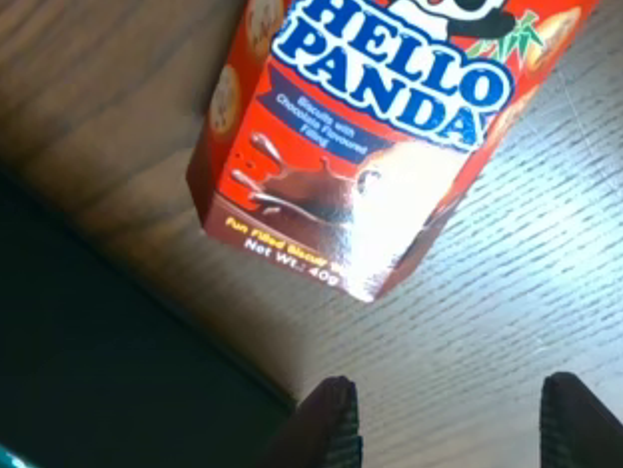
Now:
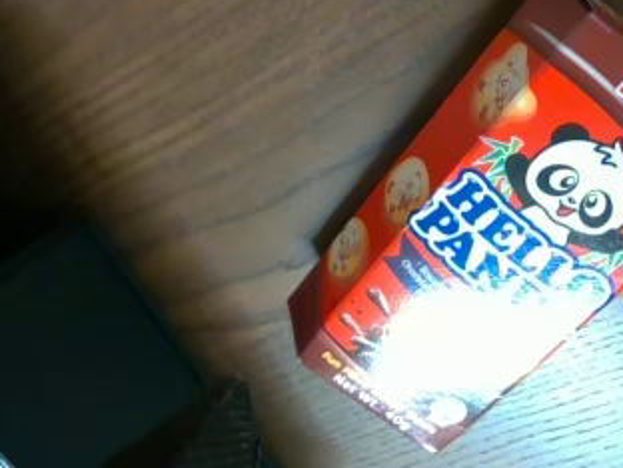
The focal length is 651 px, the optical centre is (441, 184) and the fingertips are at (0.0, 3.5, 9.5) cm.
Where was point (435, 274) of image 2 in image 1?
[316, 104]
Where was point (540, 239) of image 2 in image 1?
[417, 37]
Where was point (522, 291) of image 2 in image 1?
[413, 103]
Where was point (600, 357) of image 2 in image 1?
[536, 176]
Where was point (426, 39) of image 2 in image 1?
out of view
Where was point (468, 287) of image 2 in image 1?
[354, 110]
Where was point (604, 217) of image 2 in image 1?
out of view
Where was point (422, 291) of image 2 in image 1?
[307, 126]
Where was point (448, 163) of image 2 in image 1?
out of view
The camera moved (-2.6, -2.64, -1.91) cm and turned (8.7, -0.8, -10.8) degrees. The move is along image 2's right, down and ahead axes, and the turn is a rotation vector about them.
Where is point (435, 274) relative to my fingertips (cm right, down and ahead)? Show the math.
Same point in image 1: (316, 104)
Lens distortion: small
Without the rotation = (316, 104) rotated by (-8.7, 0.8, 10.8) degrees = (334, 182)
Shift in x = 334 - 435 = -101 px
Pixels from centre = 334 - 441 = -107 px
Depth = (focal length * move right - pixels from centre * move ahead) / shift = (651 * (-2.6) - (-107) * (-1.91)) / (-101) = (-1692.6 - 204.37) / (-101) = -1896.97 / (-101) = 18.8 cm
Right of the camera = (x - centre x) * depth / focal length = (435 - 441) * 18.8 / 651 = -0.2 cm
Down from the camera = (y - centre y) * depth / focal length = (274 - 184) * 18.8 / 651 = 2.6 cm
From the fingertips = (right, down, depth) - fingertips = (-0.2, 2.6, 18.8) - (0.0, 3.5, 9.5) = (-0.2, -0.9, 9.3) cm
Between the fingers? no
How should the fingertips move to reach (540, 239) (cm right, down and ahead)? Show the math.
Same point in image 1: (417, 37)
Lens distortion: small
Without the rotation = (417, 37) rotated by (-8.7, 0.8, 10.8) degrees = (445, 137)
Shift in y = 137 - 239 = -102 px
Pixels from centre = 137 - 184 = -47 px
Depth = (focal length * move down - pixels from centre * move ahead) / shift = (651 * (-2.64) - (-47) * (-1.91)) / (-102) = (-1718.64 - 89.77) / (-102) = -1808.41 / (-102) = 17.7 cm
Right of the camera = (x - centre x) * depth / focal length = (540 - 441) * 17.7 / 651 = 2.7 cm
Down from the camera = (y - centre y) * depth / focal length = (239 - 184) * 17.7 / 651 = 1.5 cm
From the fingertips = (right, down, depth) - fingertips = (2.7, 1.5, 17.7) - (0.0, 3.5, 9.5) = (2.7, -2.0, 8.2) cm
Between the fingers? no
